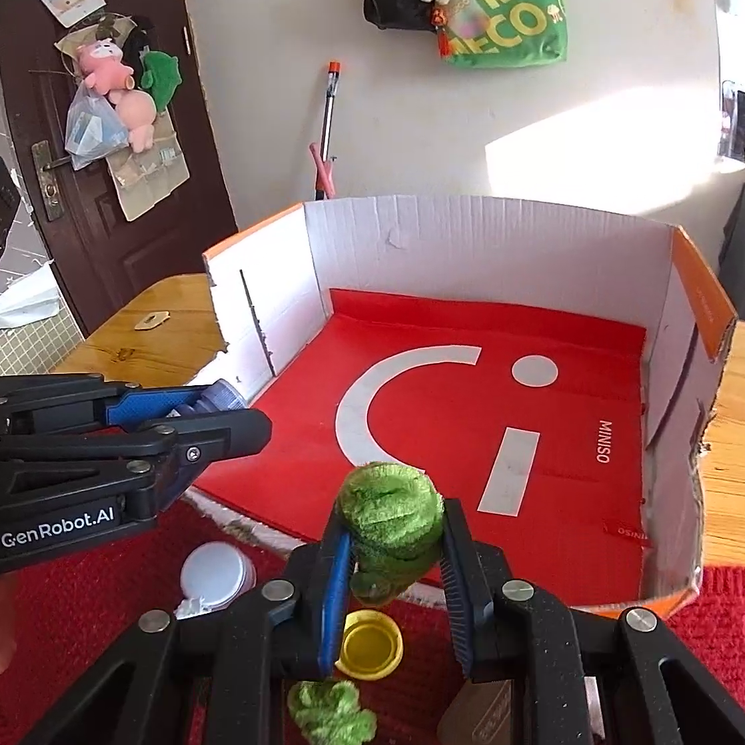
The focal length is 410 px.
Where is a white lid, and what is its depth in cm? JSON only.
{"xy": [216, 570], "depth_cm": 18.0}
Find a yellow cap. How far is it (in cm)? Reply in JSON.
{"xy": [372, 644], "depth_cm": 15.6}
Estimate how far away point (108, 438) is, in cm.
10.1
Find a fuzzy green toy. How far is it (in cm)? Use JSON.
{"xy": [390, 514], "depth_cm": 9.7}
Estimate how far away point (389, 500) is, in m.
0.098
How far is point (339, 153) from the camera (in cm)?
119.9
